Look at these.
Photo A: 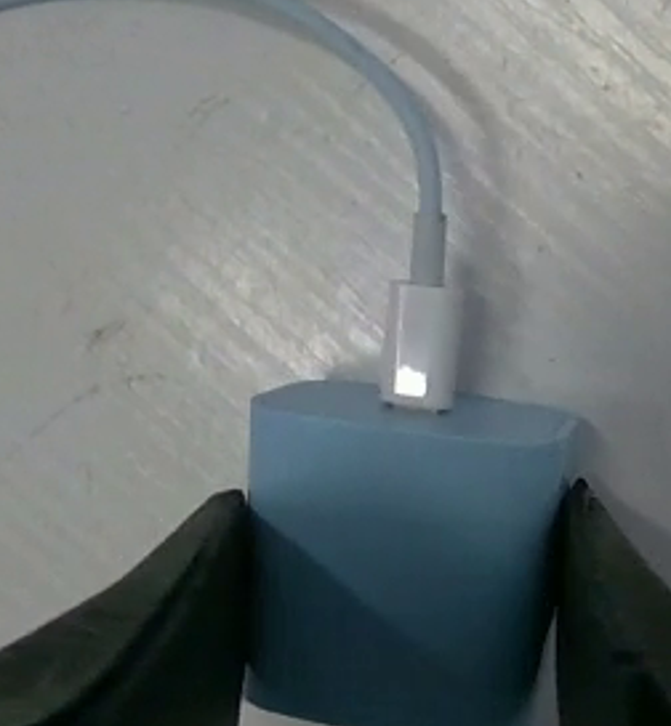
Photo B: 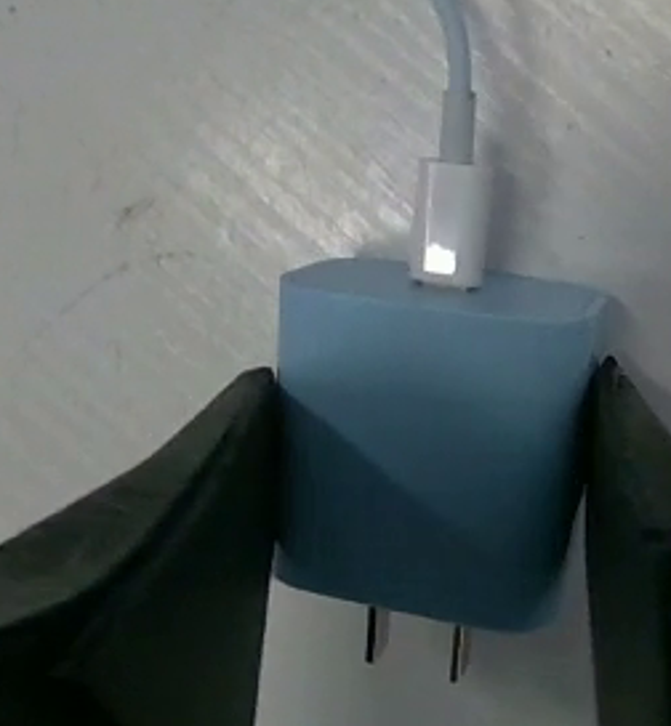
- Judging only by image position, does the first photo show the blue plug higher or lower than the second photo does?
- lower
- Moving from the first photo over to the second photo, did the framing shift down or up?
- down
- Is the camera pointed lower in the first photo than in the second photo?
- no
